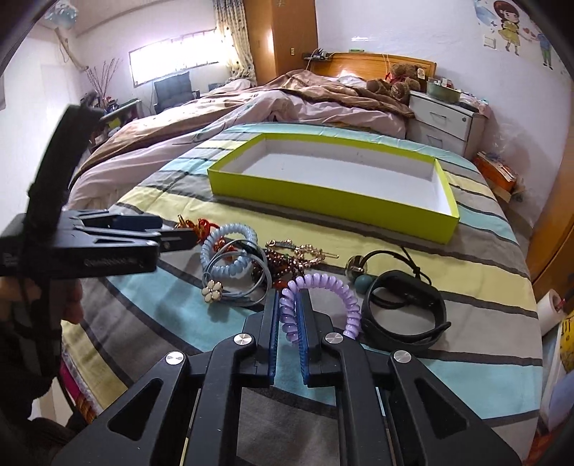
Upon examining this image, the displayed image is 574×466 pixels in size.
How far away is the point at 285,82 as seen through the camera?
69.03 inches

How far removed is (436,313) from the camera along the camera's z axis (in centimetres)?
12.7

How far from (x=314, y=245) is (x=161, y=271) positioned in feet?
0.465

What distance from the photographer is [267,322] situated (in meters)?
0.089

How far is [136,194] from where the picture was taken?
0.284 m

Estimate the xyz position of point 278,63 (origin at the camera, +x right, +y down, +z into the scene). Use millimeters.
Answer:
(-72, -1875, 1788)

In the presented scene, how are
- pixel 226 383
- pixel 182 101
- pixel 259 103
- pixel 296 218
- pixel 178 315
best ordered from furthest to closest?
pixel 182 101
pixel 259 103
pixel 296 218
pixel 178 315
pixel 226 383

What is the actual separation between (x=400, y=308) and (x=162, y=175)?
1.242ft

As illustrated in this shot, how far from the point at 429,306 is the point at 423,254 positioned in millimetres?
58

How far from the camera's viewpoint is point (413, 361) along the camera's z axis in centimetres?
5.8

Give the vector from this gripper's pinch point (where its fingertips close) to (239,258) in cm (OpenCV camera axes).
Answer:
(-3.6, -2.3, 4.0)

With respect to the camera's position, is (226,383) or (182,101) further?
(182,101)

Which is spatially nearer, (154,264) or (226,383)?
(226,383)

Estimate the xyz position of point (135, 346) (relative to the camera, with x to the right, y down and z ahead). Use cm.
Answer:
(-11.4, 8.0, 12.5)

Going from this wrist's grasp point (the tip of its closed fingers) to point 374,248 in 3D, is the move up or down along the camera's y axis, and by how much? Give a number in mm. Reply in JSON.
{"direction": "up", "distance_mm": 30}

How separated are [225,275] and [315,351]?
0.374ft

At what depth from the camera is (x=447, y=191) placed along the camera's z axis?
0.195 metres

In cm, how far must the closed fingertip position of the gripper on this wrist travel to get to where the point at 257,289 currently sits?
4.1

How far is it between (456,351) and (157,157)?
2.604ft

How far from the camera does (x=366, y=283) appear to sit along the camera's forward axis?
150 mm

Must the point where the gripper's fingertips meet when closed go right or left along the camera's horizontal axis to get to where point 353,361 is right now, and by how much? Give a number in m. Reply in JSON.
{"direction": "right", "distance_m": 0.021}

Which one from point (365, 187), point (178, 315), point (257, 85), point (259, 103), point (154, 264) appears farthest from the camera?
point (257, 85)

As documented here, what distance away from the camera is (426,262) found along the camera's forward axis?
6.57 inches

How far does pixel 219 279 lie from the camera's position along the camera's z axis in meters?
0.172

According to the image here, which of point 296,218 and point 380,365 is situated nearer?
point 380,365

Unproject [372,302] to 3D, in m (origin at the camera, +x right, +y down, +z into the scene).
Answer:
(0.063, 0.044, 0.146)

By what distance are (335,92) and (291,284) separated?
1406 millimetres
